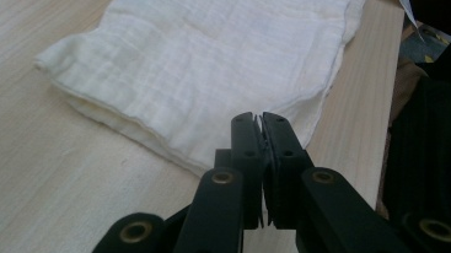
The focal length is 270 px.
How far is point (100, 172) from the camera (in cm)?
12.0
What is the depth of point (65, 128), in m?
0.126
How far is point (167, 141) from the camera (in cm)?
13.1
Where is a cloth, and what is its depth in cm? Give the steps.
Position in the image: (215, 44)
Edges: (44, 72), (336, 72)
Size in the image = 336 - 44 = 292 px
Actual size ≈ 16.9 cm
Depth = focal length × actual size / size in the image = 270 × 16.9 / 292 = 15.6 cm
